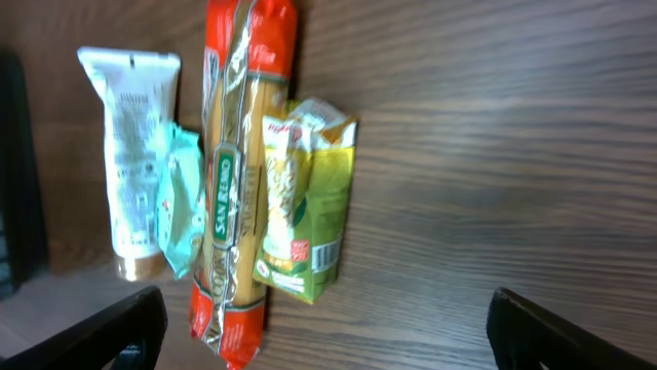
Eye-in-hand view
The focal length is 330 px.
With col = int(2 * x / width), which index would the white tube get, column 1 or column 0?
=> column 0
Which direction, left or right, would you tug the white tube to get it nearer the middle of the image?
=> right
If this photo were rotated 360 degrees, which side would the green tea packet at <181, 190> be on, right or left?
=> left
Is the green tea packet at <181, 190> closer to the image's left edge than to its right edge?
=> yes
